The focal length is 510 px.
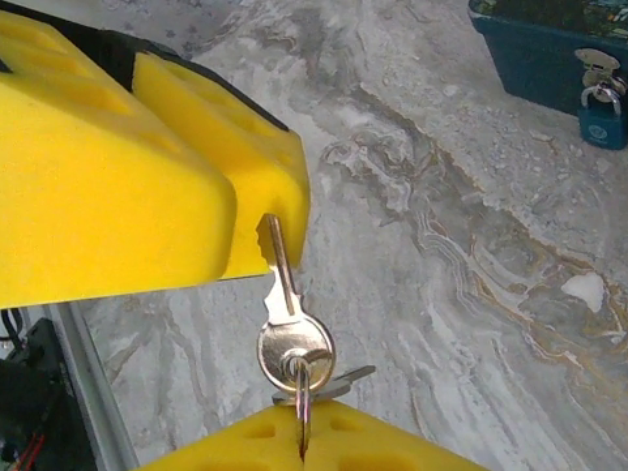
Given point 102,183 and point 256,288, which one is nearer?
point 102,183

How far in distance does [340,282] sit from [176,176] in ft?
0.953

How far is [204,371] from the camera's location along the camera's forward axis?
15.15 inches

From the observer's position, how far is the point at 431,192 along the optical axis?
0.348 meters

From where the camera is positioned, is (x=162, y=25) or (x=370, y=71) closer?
(x=370, y=71)

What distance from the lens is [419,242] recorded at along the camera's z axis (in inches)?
13.19

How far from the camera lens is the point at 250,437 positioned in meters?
0.077

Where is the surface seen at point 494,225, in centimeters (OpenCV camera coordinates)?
(10.9, -0.6, 31.3)

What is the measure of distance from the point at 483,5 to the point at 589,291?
170 millimetres

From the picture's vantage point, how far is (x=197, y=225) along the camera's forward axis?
0.071m

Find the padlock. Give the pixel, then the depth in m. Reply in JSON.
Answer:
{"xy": [598, 120], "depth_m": 0.283}

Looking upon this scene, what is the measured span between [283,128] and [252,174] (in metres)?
0.030

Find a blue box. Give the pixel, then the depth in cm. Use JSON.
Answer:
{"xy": [609, 0], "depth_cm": 25.1}

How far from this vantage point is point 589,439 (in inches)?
9.42

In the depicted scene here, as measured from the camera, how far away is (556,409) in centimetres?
25.2

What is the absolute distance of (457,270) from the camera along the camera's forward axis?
312 mm

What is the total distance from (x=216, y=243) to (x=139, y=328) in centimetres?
41.0

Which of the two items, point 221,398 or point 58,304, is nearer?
point 221,398

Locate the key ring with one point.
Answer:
(302,409)

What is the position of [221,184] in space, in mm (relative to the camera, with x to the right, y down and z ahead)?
(-13, -7, 72)
